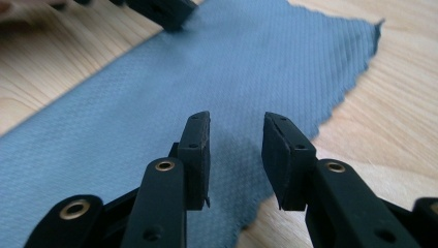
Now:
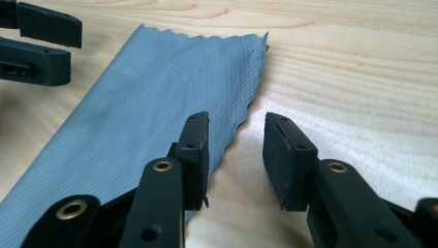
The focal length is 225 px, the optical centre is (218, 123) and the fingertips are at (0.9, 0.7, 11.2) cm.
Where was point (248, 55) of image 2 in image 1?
[356, 36]
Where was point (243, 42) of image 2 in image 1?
[350, 25]
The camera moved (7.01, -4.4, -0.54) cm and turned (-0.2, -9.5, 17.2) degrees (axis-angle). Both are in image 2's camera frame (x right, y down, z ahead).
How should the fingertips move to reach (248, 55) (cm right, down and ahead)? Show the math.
Match in image 1: (356, 36)
Lens distortion: small
With the camera's turn undone = (356, 36) rotated by (0.2, 9.5, -17.2) degrees = (375, -22)
Shift in x = 375 - 248 = 127 px
Pixels from centre = 375 - 218 = 157 px
Depth = (focal length * move right - pixels from centre * move ahead) / shift = (225 * 7.01 - 157 * (-0.54)) / 127 = (1577.25 - (-84.78)) / 127 = 1662.03 / 127 = 13.1 cm
Right of the camera = (x - centre x) * depth / focal length = (248 - 218) * 13.1 / 225 = 1.7 cm
Down from the camera = (y - centre y) * depth / focal length = (55 - 123) * 13.1 / 225 = -4.0 cm
Offset = (right, down, depth) - fingertips = (1.7, -4.0, 13.1) - (0.9, 0.7, 11.2) = (0.8, -4.7, 1.9) cm
If I closed now, would that point be between the fingertips? no
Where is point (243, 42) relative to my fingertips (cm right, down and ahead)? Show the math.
Match in image 1: (350, 25)
Lens distortion: small
With the camera's turn undone = (350, 25) rotated by (0.2, 9.5, -17.2) degrees = (365, -31)
Shift in x = 365 - 243 = 122 px
Pixels from centre = 365 - 218 = 147 px
Depth = (focal length * move right - pixels from centre * move ahead) / shift = (225 * 7.01 - 147 * (-0.54)) / 122 = (1577.25 - (-79.38)) / 122 = 1656.63 / 122 = 13.6 cm
Right of the camera = (x - centre x) * depth / focal length = (243 - 218) * 13.6 / 225 = 1.5 cm
Down from the camera = (y - centre y) * depth / focal length = (42 - 123) * 13.6 / 225 = -4.9 cm
Offset = (right, down, depth) - fingertips = (1.5, -4.9, 13.6) - (0.9, 0.7, 11.2) = (0.6, -5.6, 2.4) cm
If I closed now, would that point be between the fingertips? no
